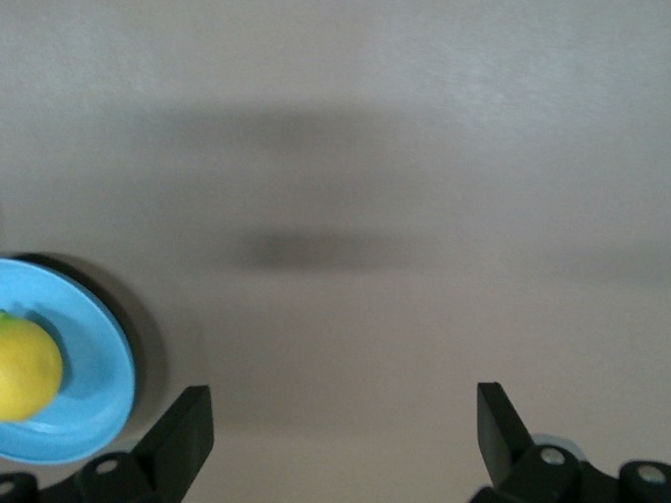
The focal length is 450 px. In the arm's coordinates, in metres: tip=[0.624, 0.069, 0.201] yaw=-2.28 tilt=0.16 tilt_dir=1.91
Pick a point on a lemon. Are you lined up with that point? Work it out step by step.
Lemon: at (23, 365)
Spot straight below the gripper: (379, 236)
Offset right in the picture ≈ -0.283 m
Offset up in the picture ≈ -0.094 m
Picture right, in the arm's axes = (cos(yaw), sin(yaw)) = (cos(-2.28), sin(-2.28)) = (-0.651, -0.759)
Picture up, in the arm's axes = (-sin(yaw), cos(yaw)) = (0.759, -0.651)
Move = offset right × picture right + offset up × picture up = -0.283 × (-0.651, -0.759) + (-0.094) × (0.759, -0.651) = (0.113, 0.276) m
Target = tip + move = (0.624, 0.069) + (0.113, 0.276) = (0.737, 0.345) m
Distance to move = √(0.113² + 0.276²) = 0.298 m
Lined up (within 0.02 m)? 0.298 ≥ 0.02, so no
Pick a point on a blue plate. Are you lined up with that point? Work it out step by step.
Blue plate: at (99, 352)
Spot straight below the gripper: (379, 236)
Offset right in the picture ≈ -0.251 m
Offset up in the picture ≈ -0.106 m
Picture right, in the arm's axes = (cos(yaw), sin(yaw)) = (cos(-2.28), sin(-2.28)) = (-0.651, -0.759)
Picture up, in the arm's axes = (-sin(yaw), cos(yaw)) = (0.759, -0.651)
Move = offset right × picture right + offset up × picture up = -0.251 × (-0.651, -0.759) + (-0.106) × (0.759, -0.651) = (0.083, 0.260) m
Target = tip + move = (0.624, 0.069) + (0.083, 0.260) = (0.707, 0.329) m
Distance to move = √(0.083² + 0.260²) = 0.273 m
Lined up (within 0.02 m)? 0.273 ≥ 0.02, so no
